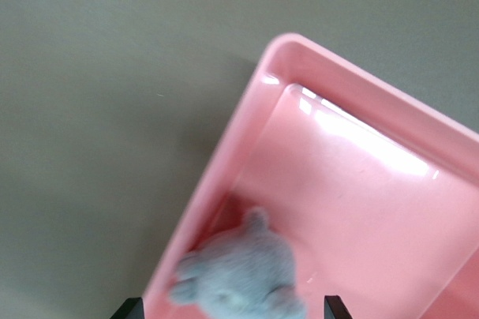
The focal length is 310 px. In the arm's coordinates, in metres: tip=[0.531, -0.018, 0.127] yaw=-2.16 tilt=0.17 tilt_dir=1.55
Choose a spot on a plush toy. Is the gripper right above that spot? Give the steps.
Plush toy: pixel (239, 279)
Where the gripper would land: (254, 246)
Gap right in the picture ≈ -0.009 m
Gap up in the picture ≈ -0.021 m
Picture right, in the arm's axes = (cos(yaw), sin(yaw)) = (cos(-2.16), sin(-2.16)) = (-0.556, -0.831)
Picture up, in the arm's axes = (-sin(yaw), cos(yaw)) = (0.831, -0.556)
Move = gap right · picture right + gap up · picture up = -0.009 · (-0.556, -0.831) + (-0.021) · (0.831, -0.556) = (-0.012, 0.019) m
Goal = tip + move = (0.531, -0.018) + (-0.012, 0.019) = (0.519, 0.001) m
Length of the move = √((-0.012)² + 0.019²) = 0.022 m
Lined up (within 0.02 m)? 0.022 ≥ 0.02, so no
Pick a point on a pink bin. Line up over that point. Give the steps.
Pink bin: pixel (383, 193)
Where the gripper would land: (254, 246)
Gap right in the picture ≈ 0.108 m
Gap up in the picture ≈ 0.033 m
Picture right, in the arm's axes = (cos(yaw), sin(yaw)) = (cos(-2.16), sin(-2.16)) = (-0.556, -0.831)
Picture up, in the arm's axes = (-sin(yaw), cos(yaw)) = (0.831, -0.556)
Move = gap right · picture right + gap up · picture up = 0.108 · (-0.556, -0.831) + 0.033 · (0.831, -0.556) = (-0.033, -0.108) m
Goal = tip + move = (0.531, -0.018) + (-0.033, -0.108) = (0.498, -0.126) m
Length of the move = √((-0.033)² + (-0.108)²) = 0.113 m
Lined up before moving (within 0.02 m)? 0.113 ≥ 0.02, so no
